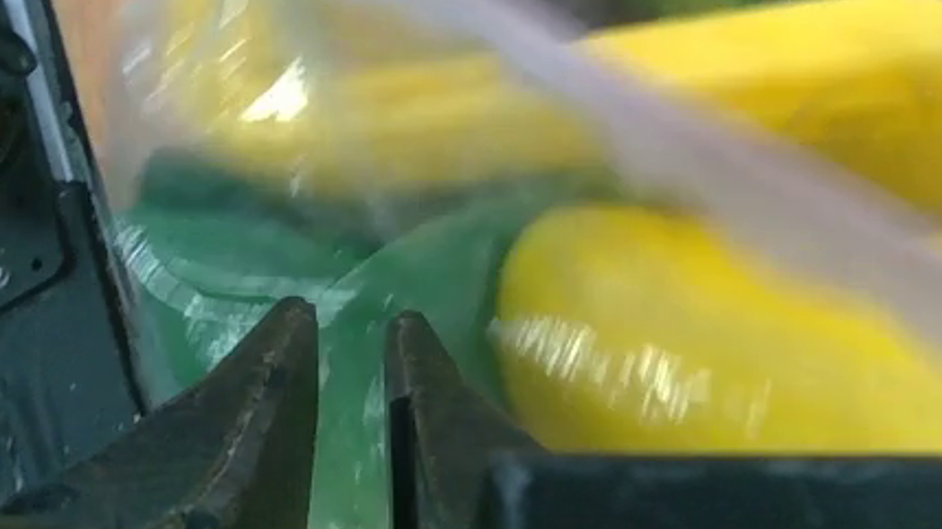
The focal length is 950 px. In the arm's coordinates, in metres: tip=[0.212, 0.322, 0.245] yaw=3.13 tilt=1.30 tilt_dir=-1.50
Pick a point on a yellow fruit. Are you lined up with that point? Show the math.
Yellow fruit: at (677, 352)
Going straight down, the gripper lands at: (370, 340)
Error right in the picture ≈ 0.049 m
Error up in the picture ≈ -0.008 m
Picture right, in the arm's axes = (cos(yaw), sin(yaw)) = (cos(3.13), sin(3.13)) = (-1.000, 0.012)
Picture up, in the arm's axes = (-sin(yaw), cos(yaw)) = (-0.012, -1.000)
Move = error right · picture right + error up · picture up = 0.049 · (-1.000, 0.012) + (-0.008) · (-0.012, -1.000) = (-0.049, 0.009) m
Target = tip + move = (0.212, 0.322) + (-0.049, 0.009) = (0.163, 0.331) m
Distance to move = √((-0.049)² + 0.009²) = 0.050 m
Lined up (within 0.02 m)? 0.050 ≥ 0.02, so no
